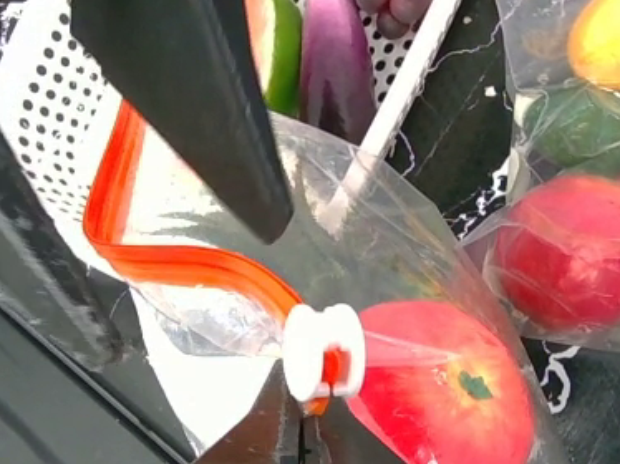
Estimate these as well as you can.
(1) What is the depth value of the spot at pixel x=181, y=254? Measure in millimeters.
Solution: 149 mm.
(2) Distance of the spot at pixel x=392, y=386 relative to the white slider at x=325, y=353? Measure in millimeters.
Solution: 69 mm.
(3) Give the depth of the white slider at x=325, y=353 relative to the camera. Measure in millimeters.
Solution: 113 mm.
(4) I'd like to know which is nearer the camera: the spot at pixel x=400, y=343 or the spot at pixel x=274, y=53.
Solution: The spot at pixel x=400, y=343.
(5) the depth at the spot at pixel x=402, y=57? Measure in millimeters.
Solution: 408 mm.
